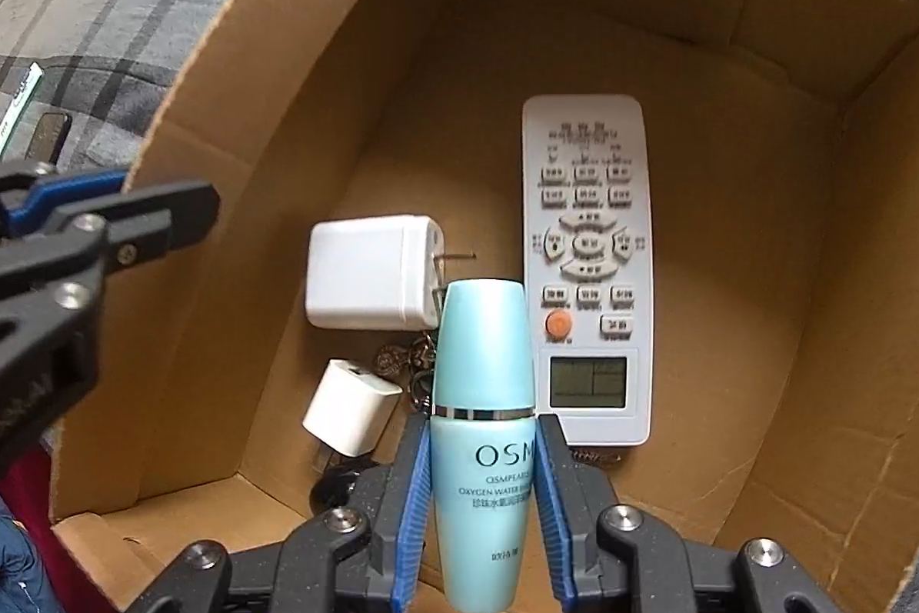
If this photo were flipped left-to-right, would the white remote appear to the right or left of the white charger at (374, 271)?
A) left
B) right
A
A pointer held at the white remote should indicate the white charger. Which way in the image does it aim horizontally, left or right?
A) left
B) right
A
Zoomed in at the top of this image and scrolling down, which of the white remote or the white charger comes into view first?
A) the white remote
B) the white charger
A
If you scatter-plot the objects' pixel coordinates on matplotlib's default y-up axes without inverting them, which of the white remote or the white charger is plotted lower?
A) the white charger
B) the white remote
B
